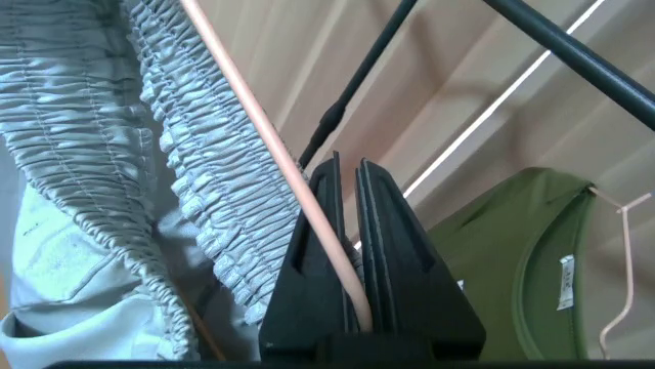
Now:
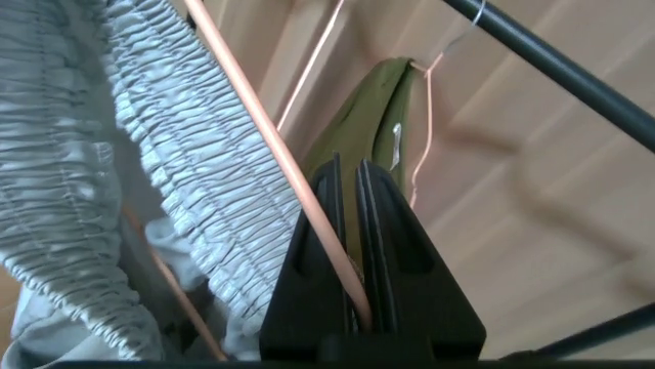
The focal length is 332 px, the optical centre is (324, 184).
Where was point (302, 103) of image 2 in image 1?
[428, 186]
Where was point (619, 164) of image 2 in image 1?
out of view
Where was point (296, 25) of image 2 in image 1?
[442, 113]
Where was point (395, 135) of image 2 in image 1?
[563, 266]
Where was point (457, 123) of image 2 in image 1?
[615, 249]
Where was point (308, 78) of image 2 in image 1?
[441, 164]
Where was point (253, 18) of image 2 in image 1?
[398, 100]
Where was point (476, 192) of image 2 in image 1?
[624, 332]
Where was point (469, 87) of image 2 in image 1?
[641, 215]
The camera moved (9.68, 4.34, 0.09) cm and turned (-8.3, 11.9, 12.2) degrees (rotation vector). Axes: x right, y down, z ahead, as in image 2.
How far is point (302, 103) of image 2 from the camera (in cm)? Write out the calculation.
Same point in image 1: (428, 186)
Lens distortion: small
With the camera's turn undone = (428, 186) rotated by (8.3, -11.9, -12.2) degrees = (350, 124)
Parallax in x = 350 - 302 = 48 px
Pixels from centre = 350 - 324 = 26 px
Depth = (focal length * move right - pixels from centre * move ahead) / parallax = (332 * 9.68 - 26 * 0.09) / 48 = (3213.76 - 2.34) / 48 = 3211.42 / 48 = 66.9 cm
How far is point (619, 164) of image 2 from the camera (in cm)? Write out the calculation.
Same point in image 1: out of view, so can't triangulate
Estimated depth ~ 49.0 cm
